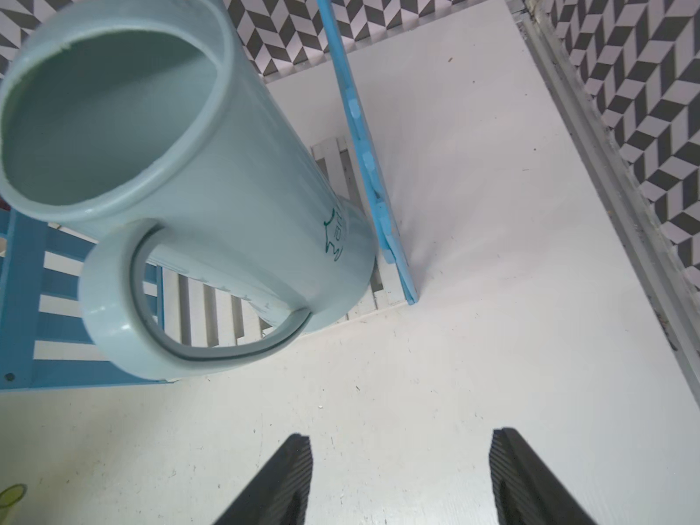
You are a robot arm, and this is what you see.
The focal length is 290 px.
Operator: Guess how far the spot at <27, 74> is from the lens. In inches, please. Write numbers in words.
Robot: five inches
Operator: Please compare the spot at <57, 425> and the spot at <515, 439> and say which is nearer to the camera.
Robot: the spot at <515, 439>
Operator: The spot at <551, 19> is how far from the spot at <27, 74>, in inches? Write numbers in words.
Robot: twenty-two inches
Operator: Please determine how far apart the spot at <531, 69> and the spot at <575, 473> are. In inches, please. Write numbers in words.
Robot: sixteen inches
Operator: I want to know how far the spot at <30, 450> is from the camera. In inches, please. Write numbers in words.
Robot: fourteen inches
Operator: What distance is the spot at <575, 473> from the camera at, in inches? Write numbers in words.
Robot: nine inches
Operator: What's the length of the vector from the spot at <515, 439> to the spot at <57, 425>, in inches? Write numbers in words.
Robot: nineteen inches
